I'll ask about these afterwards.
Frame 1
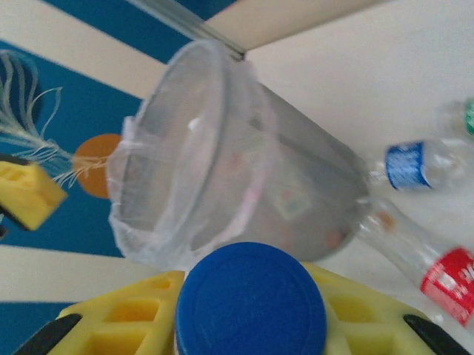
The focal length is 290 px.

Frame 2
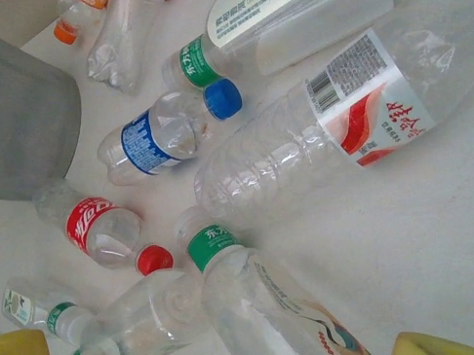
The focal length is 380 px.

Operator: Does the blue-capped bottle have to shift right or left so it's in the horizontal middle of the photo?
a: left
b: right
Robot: b
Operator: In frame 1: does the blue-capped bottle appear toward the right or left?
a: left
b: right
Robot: b
